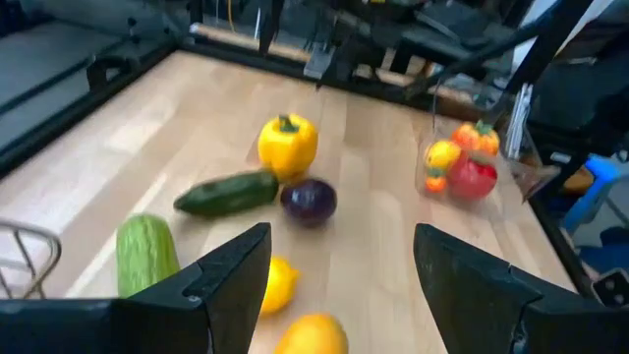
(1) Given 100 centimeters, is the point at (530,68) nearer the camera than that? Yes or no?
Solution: yes
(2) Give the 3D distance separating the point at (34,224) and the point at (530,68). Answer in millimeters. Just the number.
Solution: 818
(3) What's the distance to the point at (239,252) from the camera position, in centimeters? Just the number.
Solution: 8
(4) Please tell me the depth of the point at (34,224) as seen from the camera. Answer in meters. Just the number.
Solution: 0.33
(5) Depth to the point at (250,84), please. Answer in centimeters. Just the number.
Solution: 64
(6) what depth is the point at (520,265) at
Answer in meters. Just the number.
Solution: 0.42
